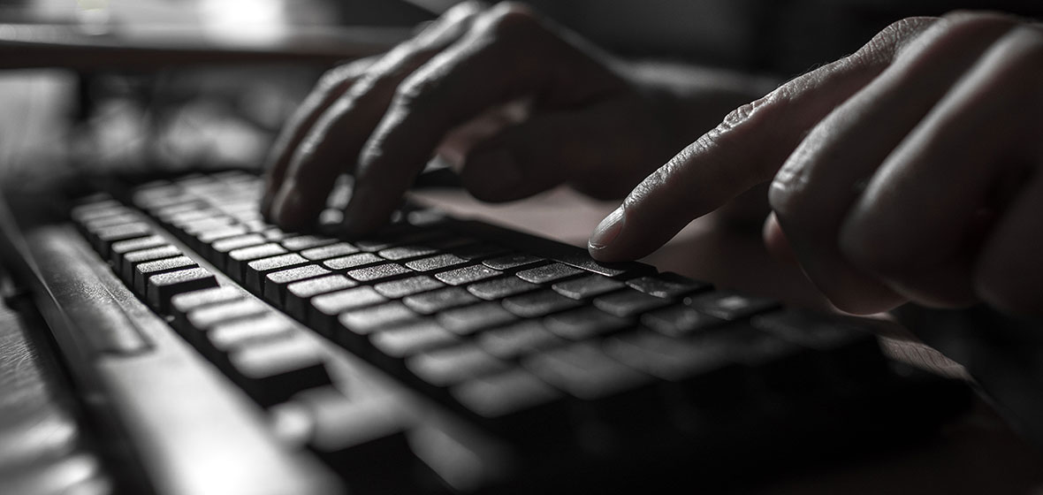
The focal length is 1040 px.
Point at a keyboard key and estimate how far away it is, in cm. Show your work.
Pixel: (584, 371)
Endpoints: (521, 361), (649, 382)
Size in the image = sqrt((649 - 521)^2 + (382 - 361)^2) = 130 px
Physical size: about 1.7 cm
Depth = focal length * physical size / size in the image = 1040 * 1.7 / 130 = 13.6 cm
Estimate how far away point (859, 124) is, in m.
0.174
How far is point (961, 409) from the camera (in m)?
0.151
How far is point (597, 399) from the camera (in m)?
0.133
